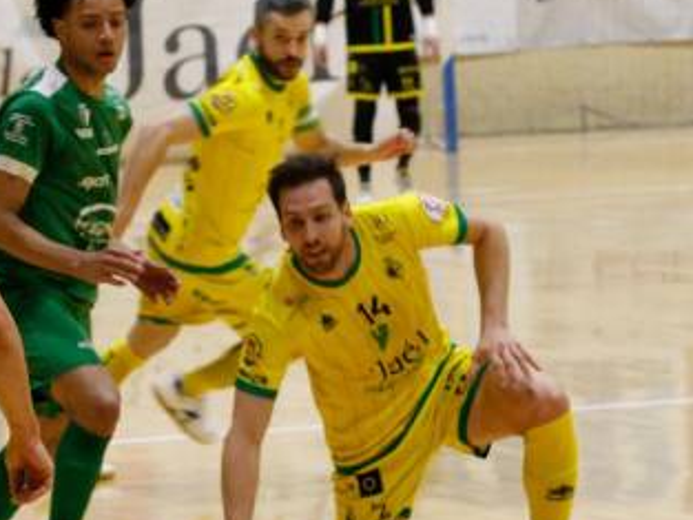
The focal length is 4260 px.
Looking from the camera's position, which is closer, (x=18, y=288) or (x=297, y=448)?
(x=18, y=288)

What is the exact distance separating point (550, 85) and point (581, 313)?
2426cm

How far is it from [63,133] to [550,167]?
26.0 meters

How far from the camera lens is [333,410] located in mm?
12291

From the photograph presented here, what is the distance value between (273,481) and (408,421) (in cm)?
385

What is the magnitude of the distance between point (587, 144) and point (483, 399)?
104ft

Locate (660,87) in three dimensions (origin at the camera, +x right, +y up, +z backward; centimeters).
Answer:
(350, 192, -4743)

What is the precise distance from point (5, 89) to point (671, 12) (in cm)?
1101

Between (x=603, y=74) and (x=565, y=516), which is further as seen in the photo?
(x=603, y=74)

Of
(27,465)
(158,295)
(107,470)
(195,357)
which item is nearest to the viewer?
(27,465)

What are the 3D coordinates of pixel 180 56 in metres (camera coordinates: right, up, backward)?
(-1.57, 1.92, -40.21)

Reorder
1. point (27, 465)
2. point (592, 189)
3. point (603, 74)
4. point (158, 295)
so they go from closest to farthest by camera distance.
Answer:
point (27, 465) → point (158, 295) → point (592, 189) → point (603, 74)

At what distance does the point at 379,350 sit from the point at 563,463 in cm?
63

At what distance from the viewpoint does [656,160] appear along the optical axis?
39.5m

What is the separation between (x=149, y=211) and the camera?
33940 mm

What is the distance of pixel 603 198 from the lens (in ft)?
109

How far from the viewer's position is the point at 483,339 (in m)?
11.8

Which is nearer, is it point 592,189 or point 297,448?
point 297,448

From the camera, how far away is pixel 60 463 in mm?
12858

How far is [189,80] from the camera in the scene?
40.3 m

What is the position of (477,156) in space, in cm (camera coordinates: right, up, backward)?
(128, 102, -4168)

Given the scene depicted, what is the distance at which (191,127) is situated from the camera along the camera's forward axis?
55.6 feet

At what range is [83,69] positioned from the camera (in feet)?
41.9
